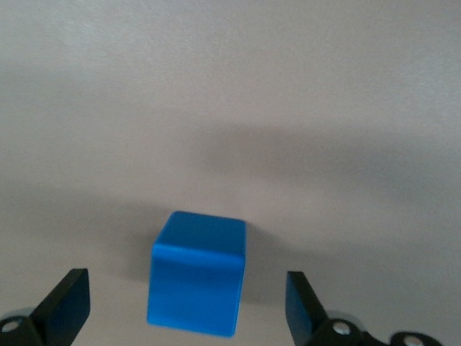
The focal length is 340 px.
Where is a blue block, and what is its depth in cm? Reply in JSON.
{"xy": [198, 255], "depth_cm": 16.6}
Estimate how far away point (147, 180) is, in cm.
20.8
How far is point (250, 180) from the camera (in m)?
0.202
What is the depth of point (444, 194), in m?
0.192
